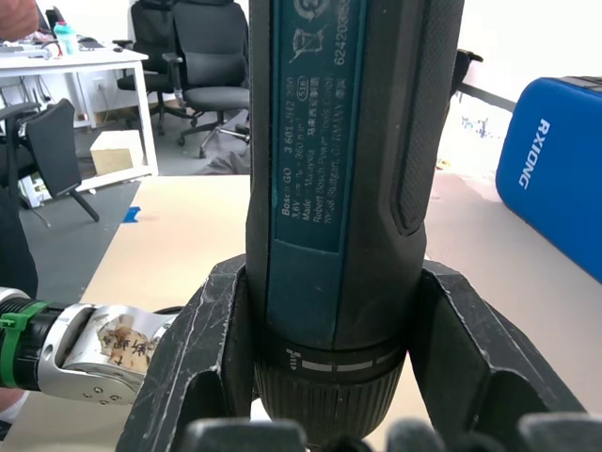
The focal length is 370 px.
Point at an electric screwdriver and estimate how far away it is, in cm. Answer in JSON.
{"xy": [354, 72], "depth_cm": 5.5}
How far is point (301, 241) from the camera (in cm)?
6.5
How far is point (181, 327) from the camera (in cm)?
6.3
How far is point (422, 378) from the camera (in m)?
0.078
